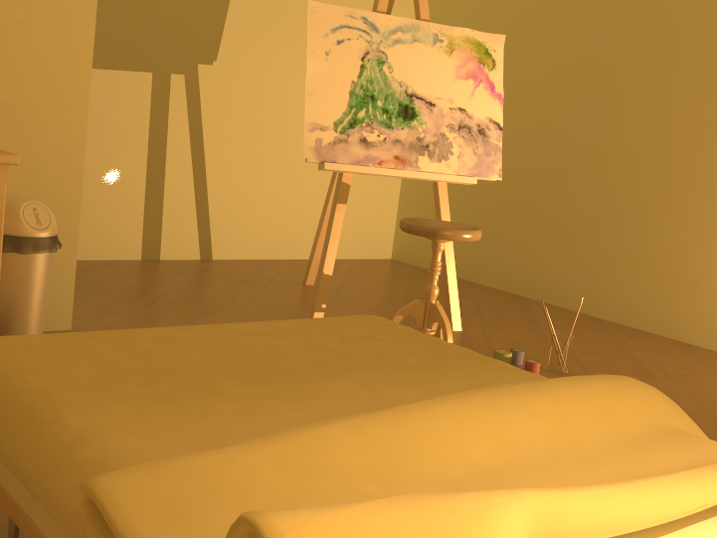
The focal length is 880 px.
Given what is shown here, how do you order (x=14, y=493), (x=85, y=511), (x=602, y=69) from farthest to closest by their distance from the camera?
(x=602, y=69) > (x=14, y=493) > (x=85, y=511)

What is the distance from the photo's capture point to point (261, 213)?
5583mm

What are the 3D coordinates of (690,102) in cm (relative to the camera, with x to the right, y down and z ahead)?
(174, -87, 467)

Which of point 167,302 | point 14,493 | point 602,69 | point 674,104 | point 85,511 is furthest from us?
point 602,69

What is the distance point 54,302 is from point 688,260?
320cm

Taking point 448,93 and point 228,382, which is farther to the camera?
point 448,93

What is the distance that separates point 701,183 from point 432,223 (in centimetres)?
168

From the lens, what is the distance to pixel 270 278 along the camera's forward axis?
5.03 metres

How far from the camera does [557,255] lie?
532 centimetres

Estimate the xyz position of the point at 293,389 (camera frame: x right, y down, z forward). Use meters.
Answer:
(-0.12, 0.22, 1.61)

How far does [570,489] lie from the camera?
1.12 meters

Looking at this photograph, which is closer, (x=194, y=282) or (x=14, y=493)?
(x=14, y=493)

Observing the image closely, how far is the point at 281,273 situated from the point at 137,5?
1.72 metres

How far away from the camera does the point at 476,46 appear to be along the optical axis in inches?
168

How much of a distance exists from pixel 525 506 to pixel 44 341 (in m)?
1.05

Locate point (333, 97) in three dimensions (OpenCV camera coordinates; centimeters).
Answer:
(-11, -76, 392)

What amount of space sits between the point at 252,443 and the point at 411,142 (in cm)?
306

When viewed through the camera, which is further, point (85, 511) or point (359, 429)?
point (359, 429)

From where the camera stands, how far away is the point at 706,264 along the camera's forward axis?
463cm

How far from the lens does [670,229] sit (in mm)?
4773

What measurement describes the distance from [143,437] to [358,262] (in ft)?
15.8

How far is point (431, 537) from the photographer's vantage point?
0.94m

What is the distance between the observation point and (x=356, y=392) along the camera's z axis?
165 centimetres
